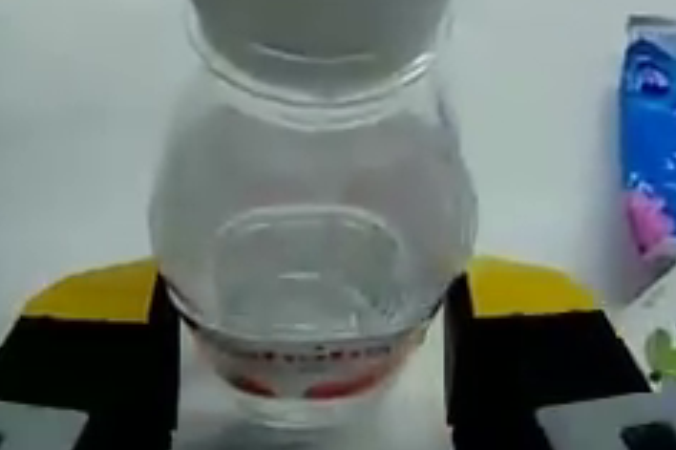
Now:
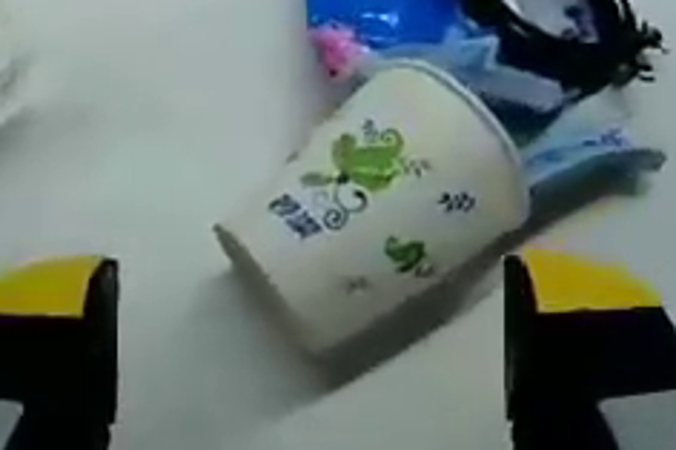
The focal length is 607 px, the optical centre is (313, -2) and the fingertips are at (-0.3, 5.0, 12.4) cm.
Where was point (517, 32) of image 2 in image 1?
out of view
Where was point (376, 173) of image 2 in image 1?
out of view
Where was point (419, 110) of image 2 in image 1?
out of view
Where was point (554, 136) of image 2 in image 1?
out of view
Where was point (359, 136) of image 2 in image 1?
[675, 334]
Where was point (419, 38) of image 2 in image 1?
out of view
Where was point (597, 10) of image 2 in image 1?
out of view
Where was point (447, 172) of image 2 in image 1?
out of view
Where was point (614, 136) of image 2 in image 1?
out of view
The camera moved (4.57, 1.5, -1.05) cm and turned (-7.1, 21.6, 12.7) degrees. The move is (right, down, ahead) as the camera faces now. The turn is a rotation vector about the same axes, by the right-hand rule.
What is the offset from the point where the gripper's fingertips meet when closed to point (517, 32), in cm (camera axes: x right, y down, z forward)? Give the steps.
In image 1: out of view, so can't triangulate
Depth by eye ≈ 24.9 cm
Right of the camera ≈ 8.7 cm
Down from the camera ≈ 1.5 cm
From the fingertips = (right, down, depth) − fingertips = (8.7, 1.5, 24.9) − (-0.3, 5.0, 12.4) = (9.0, -3.5, 12.5) cm
Would closing now pinch that exact spot? no
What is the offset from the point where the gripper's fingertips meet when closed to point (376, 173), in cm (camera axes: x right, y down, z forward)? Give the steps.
In image 1: out of view, so can't triangulate
Depth by eye ≈ 16.3 cm
Right of the camera ≈ 1.7 cm
Down from the camera ≈ 4.9 cm
From the fingertips = (right, down, depth) − fingertips = (1.7, 4.9, 16.3) − (-0.3, 5.0, 12.4) = (2.0, -0.1, 3.9) cm
Would closing now pinch that exact spot? no
